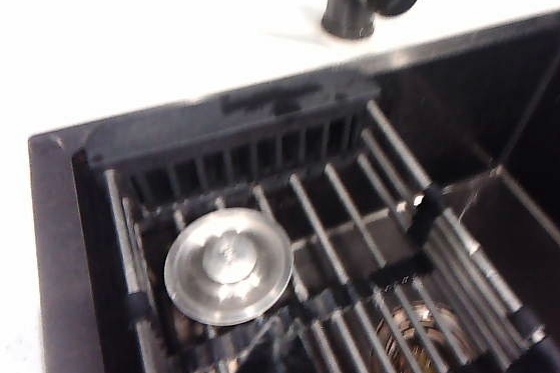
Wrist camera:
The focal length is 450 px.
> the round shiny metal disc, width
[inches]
about 3.4 inches
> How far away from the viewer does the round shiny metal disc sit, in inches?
about 12.1 inches
